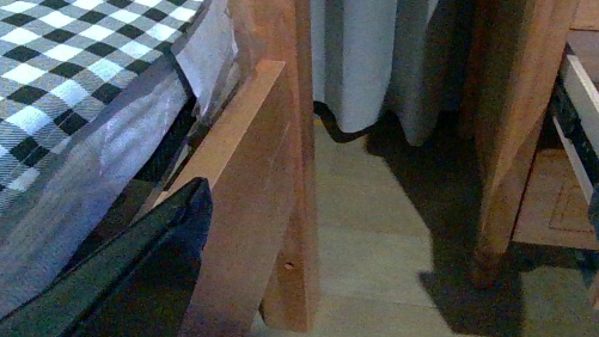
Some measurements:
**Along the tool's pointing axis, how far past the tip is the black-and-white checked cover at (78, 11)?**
About 6.5 in

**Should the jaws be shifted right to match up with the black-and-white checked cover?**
No

